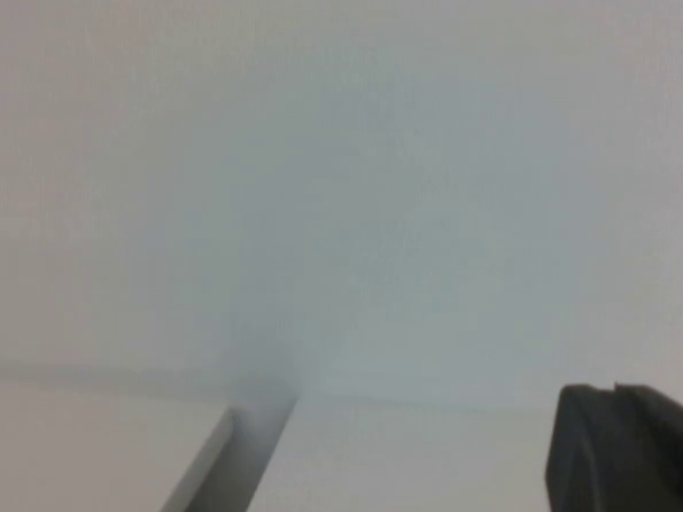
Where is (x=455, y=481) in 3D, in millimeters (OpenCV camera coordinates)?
(87, 172, 531)

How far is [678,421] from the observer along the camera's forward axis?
0.325ft

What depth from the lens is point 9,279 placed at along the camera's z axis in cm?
68.7

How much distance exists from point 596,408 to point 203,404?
592mm

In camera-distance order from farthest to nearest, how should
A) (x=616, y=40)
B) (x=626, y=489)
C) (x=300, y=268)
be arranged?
(x=300, y=268) > (x=616, y=40) > (x=626, y=489)

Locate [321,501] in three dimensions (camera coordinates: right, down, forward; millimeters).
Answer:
(-15, 184, 524)

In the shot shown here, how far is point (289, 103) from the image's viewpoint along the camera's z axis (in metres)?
0.568

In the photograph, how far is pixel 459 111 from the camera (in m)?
0.543

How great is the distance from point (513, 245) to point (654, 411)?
0.476 metres

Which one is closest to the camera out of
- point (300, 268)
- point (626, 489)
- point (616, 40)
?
point (626, 489)

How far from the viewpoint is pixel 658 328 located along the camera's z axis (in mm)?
564

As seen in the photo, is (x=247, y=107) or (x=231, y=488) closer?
(x=247, y=107)

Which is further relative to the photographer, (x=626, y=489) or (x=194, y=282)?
(x=194, y=282)

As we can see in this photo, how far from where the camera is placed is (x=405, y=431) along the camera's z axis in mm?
594

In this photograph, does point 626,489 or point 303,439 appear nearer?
point 626,489

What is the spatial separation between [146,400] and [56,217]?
19.0cm

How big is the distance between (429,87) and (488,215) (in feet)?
0.366

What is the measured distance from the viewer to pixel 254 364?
0.661m

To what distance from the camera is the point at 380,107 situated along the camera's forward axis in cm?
55.4

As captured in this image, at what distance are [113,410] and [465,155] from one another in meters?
0.399

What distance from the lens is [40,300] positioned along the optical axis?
2.256 feet

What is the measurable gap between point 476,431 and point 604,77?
298mm

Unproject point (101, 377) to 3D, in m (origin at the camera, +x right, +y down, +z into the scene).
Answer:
(-0.240, 0.122, 0.706)
